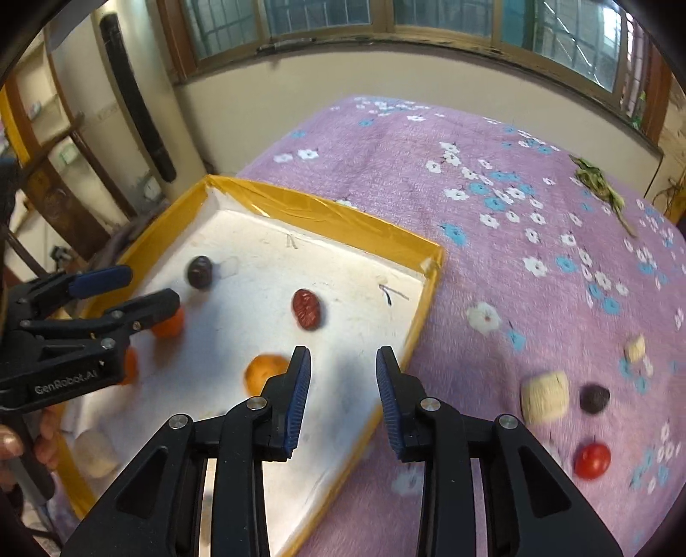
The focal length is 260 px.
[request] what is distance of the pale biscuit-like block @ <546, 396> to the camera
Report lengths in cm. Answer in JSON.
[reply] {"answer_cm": 10.9}
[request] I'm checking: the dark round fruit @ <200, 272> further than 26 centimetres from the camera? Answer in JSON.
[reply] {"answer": false}
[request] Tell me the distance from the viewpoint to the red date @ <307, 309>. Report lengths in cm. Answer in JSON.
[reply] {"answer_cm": 16.9}
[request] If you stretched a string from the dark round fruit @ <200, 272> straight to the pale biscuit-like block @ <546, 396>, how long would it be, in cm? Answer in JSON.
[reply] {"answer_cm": 25.4}
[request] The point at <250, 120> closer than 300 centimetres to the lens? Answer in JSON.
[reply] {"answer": true}
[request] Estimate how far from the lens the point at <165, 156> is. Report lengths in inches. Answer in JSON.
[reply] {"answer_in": 47.6}
